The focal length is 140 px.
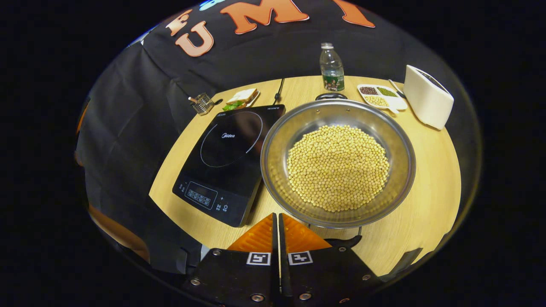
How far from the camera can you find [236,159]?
28.4 centimetres

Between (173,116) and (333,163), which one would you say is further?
(173,116)

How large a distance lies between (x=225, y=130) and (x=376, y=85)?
1.950ft

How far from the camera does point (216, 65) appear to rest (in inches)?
22.92

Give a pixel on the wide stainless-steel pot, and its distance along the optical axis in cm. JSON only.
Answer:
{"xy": [338, 164], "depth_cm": 23.8}

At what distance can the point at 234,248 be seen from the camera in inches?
2.80

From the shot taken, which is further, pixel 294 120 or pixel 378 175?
pixel 294 120

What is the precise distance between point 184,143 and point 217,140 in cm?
30.0

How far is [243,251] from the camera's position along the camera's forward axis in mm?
69

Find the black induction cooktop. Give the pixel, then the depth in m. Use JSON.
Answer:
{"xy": [228, 160], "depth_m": 0.289}

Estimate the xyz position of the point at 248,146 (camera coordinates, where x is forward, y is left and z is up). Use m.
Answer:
(0.294, 0.056, 0.025)

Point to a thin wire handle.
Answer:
(358,238)

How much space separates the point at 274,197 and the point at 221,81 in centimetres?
86.0

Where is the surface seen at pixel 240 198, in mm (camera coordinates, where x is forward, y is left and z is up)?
(227, 59, -82)

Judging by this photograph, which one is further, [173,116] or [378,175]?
[173,116]

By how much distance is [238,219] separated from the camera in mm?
203

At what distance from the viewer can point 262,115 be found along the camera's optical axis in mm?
349

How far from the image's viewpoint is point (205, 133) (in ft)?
1.285

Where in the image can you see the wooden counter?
(431,183)

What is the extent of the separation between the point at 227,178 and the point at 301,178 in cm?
14.5

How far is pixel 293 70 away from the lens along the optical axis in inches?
22.77
